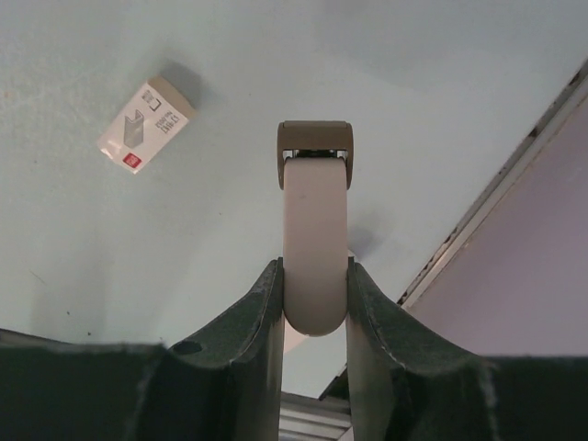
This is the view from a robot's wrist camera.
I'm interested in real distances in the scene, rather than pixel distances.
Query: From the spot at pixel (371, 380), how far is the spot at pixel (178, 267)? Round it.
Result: Estimated: 27 cm.
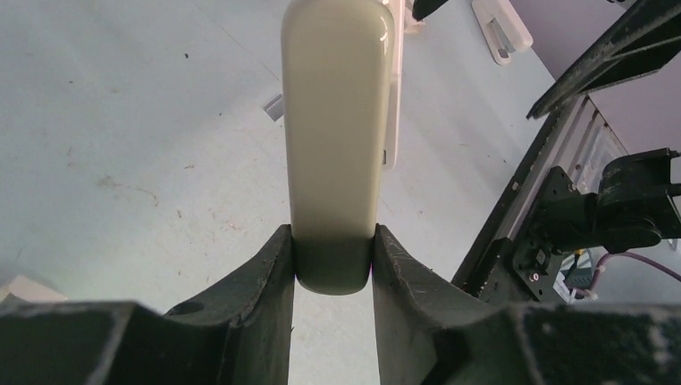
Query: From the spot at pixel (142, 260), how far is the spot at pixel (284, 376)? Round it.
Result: Estimated: 18 cm.
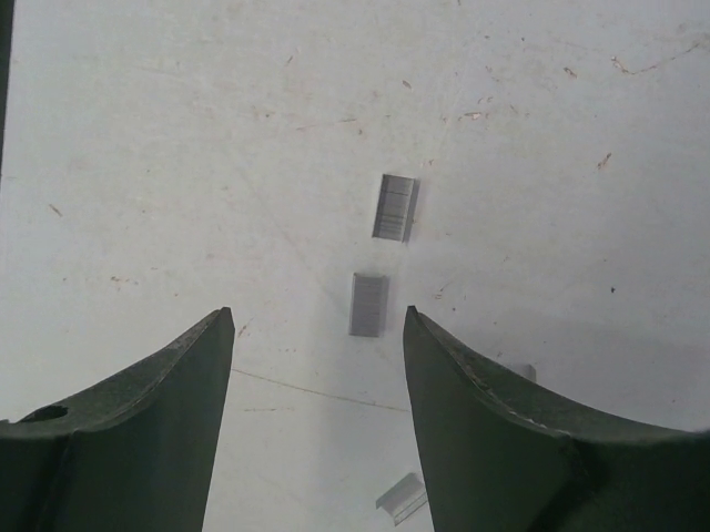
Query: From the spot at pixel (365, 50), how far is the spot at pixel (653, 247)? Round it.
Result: Estimated: 14 cm.
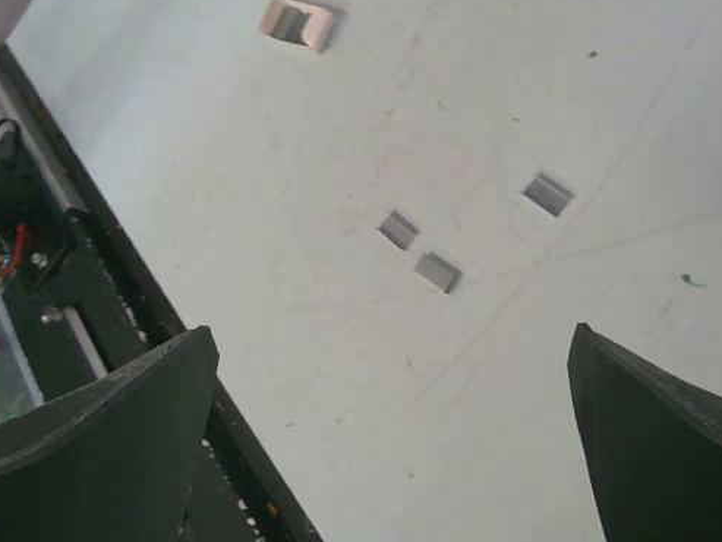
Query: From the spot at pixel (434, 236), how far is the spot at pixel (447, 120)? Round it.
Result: Estimated: 8 cm.
